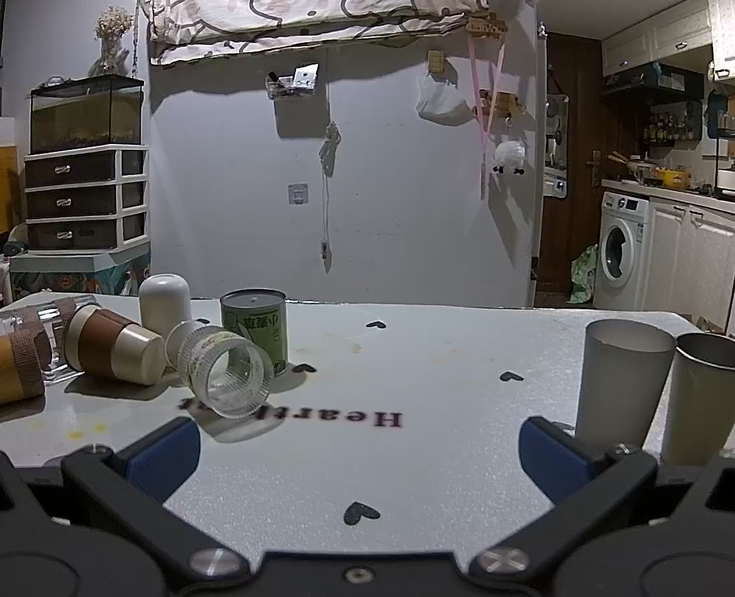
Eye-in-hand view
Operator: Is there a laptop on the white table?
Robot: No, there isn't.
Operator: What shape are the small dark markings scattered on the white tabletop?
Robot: Hearts
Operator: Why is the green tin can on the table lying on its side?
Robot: The green tin can isn't on its side; it is standing upright on the table.
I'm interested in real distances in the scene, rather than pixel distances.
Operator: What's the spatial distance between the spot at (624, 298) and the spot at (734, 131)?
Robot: approximately 127 centimeters
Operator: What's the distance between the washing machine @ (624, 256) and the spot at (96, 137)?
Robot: approximately 277 centimeters
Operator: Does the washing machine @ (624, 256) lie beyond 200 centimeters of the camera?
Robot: yes
